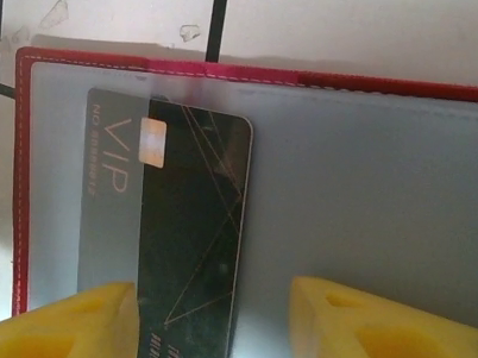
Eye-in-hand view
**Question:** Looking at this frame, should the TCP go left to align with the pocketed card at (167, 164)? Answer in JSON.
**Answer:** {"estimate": true}

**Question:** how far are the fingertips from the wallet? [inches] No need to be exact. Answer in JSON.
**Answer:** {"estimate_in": 2}

